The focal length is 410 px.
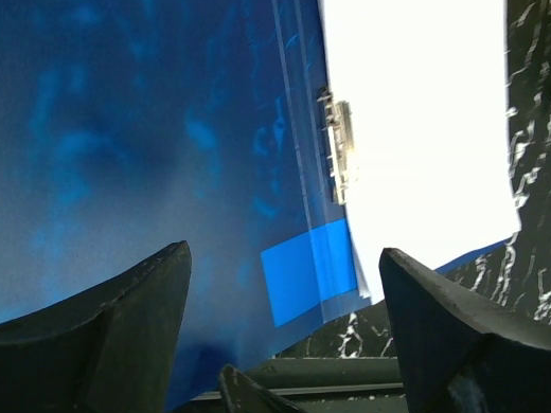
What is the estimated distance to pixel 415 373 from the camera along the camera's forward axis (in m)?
0.111

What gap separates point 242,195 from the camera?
1.063ft

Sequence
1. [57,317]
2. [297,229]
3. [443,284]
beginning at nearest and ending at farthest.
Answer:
1. [57,317]
2. [443,284]
3. [297,229]

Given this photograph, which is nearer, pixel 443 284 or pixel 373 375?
pixel 443 284

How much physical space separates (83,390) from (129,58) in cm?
24.5

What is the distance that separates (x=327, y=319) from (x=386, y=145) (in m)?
0.169

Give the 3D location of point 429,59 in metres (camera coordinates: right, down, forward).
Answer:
(0.142, -0.135, 0.371)

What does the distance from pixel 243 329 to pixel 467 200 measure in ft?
0.876

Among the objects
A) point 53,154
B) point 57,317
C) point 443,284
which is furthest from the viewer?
point 53,154

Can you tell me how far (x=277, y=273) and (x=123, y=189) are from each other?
0.142 m

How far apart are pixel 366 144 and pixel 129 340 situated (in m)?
0.302

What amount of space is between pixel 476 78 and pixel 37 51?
377 millimetres

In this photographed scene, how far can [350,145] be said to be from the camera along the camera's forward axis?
0.353 m

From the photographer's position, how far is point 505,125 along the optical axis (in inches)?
17.16

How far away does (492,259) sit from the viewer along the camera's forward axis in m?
0.474

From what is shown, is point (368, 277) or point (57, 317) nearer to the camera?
point (57, 317)

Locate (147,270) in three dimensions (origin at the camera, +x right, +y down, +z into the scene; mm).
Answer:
(-34, 17, 112)

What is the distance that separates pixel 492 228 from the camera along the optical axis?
1.492 feet

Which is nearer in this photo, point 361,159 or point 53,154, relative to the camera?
point 53,154

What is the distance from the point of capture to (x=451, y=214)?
0.420 metres

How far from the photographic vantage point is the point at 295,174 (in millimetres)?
339

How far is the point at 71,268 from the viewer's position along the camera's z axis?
284 mm

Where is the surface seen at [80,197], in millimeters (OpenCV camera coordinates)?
(-129, -6, 277)
